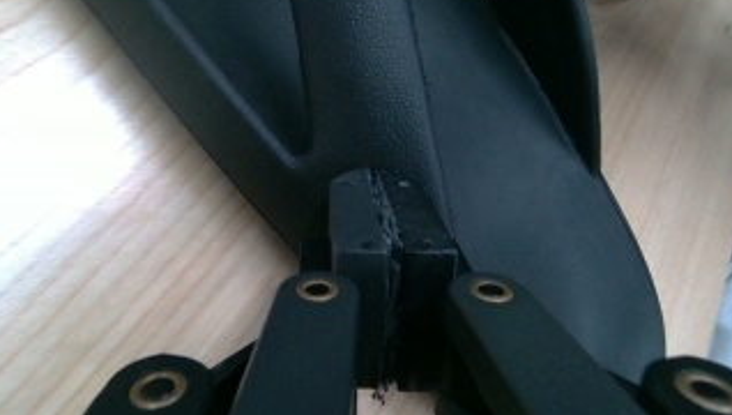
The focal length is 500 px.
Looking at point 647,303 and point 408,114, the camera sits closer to point 408,114.
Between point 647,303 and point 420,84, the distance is 14.0 cm.
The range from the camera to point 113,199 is 11.3 cm.
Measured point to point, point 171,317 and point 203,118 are 4.8 cm apart.
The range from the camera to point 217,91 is 10.1 cm.
